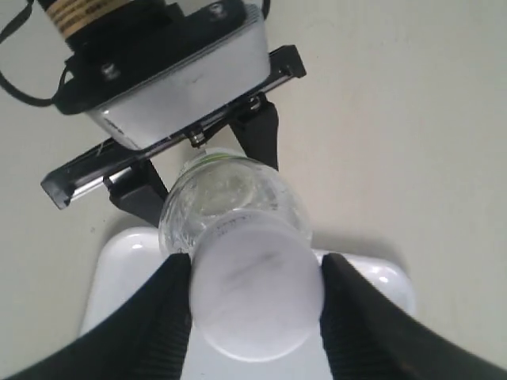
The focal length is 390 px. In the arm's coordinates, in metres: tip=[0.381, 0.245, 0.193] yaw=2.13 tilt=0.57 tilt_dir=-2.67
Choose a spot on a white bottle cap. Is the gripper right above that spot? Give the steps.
White bottle cap: pixel (255, 294)
Spot straight below the gripper: (233, 267)
Offset right in the image ~ -0.003 m
Offset up in the image ~ -0.001 m
Image right, in the arm's axes = (cos(yaw), sin(yaw)) = (cos(2.13), sin(2.13)) = (-0.531, 0.848)
Image up, in the arm's axes = (-sin(yaw), cos(yaw)) = (-0.848, -0.531)
Move = offset right * image right + offset up * image up = -0.003 * (-0.531, 0.848) + (-0.001) * (-0.848, -0.531) = (0.002, -0.002) m
Target = tip + move = (0.381, 0.245) + (0.002, -0.002) = (0.383, 0.243) m
Length of the move = sqrt(0.002**2 + (-0.002)**2) = 0.003 m
Lined up (within 0.02 m)? 0.003 < 0.02, so yes
